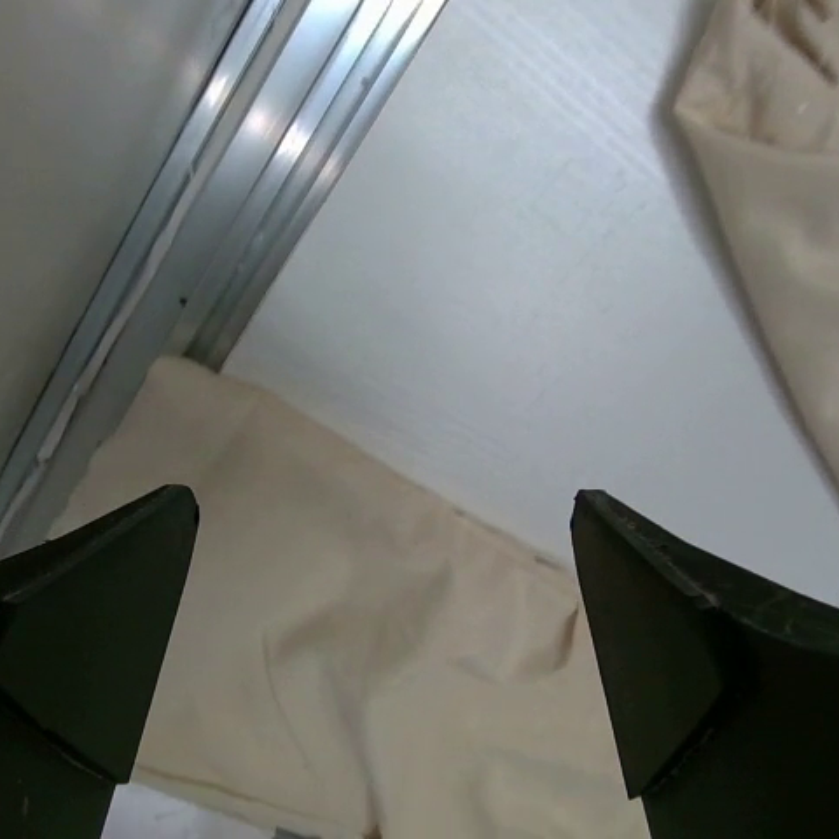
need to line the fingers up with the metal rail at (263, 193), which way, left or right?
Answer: left
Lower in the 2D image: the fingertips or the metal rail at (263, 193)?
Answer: the fingertips
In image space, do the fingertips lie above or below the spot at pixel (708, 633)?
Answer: above
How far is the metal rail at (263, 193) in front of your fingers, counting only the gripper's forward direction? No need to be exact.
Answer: 17 cm
